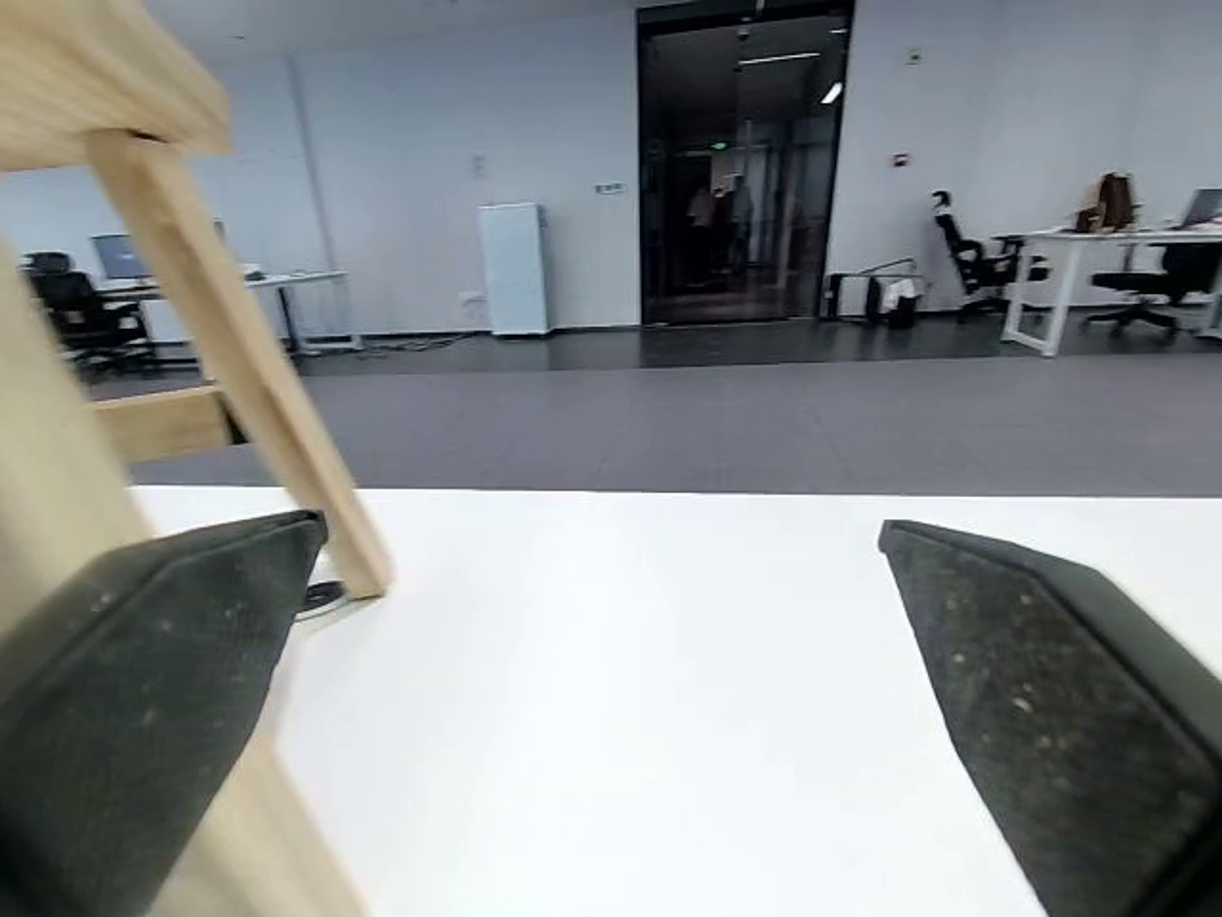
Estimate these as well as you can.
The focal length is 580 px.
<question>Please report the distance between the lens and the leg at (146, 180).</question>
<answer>It's about 19.5 centimetres away.</answer>
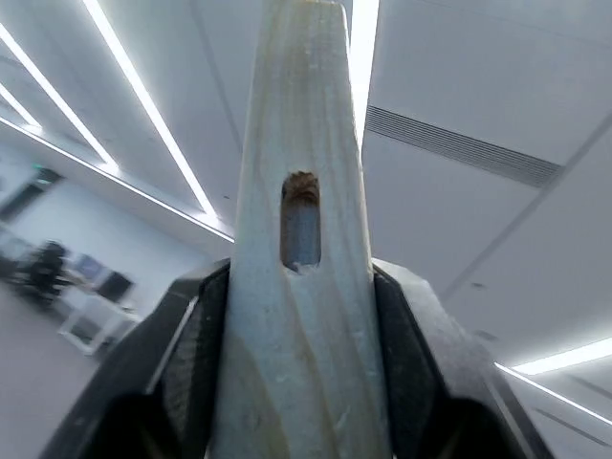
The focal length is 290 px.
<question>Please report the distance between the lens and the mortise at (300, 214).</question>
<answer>It's about 9.2 centimetres away.</answer>
